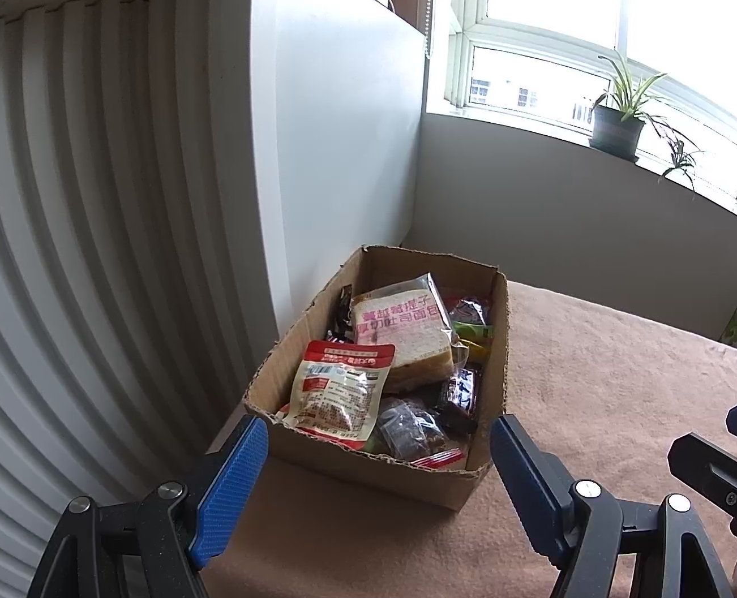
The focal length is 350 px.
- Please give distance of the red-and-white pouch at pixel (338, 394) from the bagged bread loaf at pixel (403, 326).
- 8.5 centimeters
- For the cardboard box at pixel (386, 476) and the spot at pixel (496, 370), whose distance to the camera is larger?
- the spot at pixel (496, 370)
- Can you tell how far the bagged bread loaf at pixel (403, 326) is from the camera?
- 29.7 centimeters
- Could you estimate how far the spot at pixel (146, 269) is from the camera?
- 30.4 centimeters
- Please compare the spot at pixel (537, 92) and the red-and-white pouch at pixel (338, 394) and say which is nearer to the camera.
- the red-and-white pouch at pixel (338, 394)
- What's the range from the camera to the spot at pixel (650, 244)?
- 70.0 centimeters
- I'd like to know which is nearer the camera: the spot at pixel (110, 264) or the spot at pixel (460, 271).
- the spot at pixel (110, 264)
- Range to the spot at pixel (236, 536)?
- 18.5 centimeters
